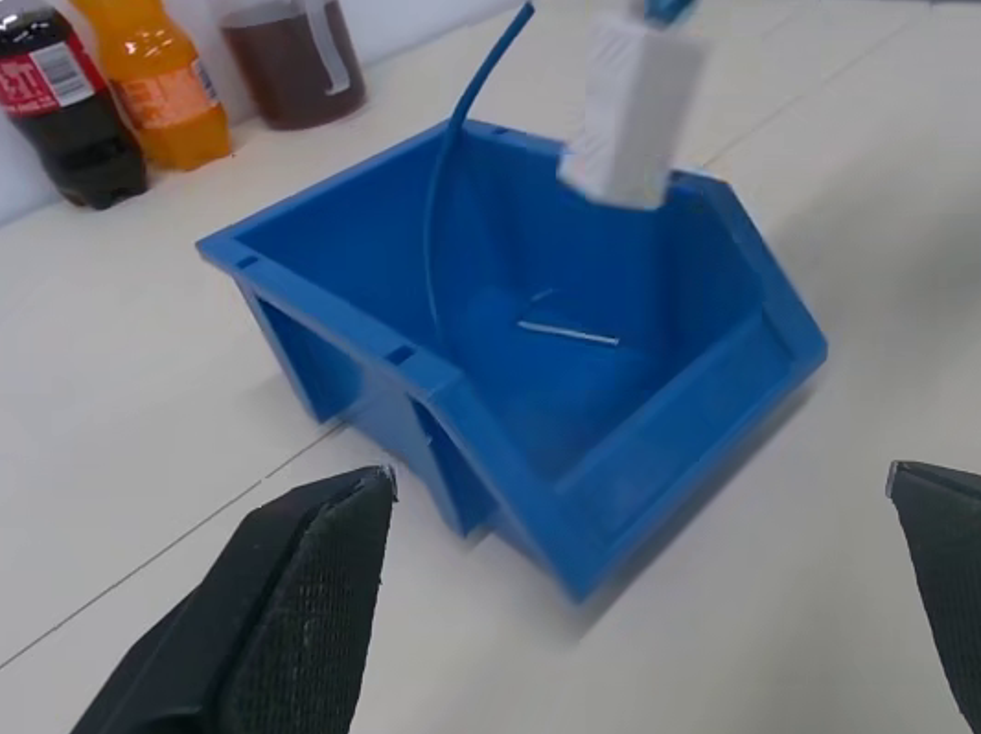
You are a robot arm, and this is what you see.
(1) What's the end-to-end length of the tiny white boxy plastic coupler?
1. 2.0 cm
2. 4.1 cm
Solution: 2
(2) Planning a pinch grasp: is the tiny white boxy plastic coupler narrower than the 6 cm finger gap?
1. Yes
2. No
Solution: 1
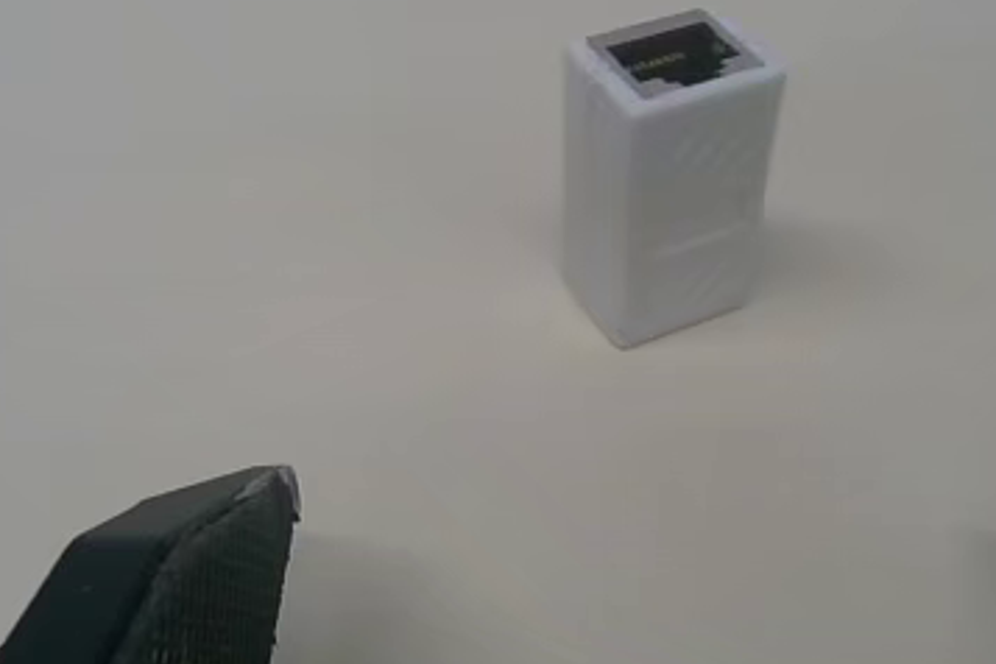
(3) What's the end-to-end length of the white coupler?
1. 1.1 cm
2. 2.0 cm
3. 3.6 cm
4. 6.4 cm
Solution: 3
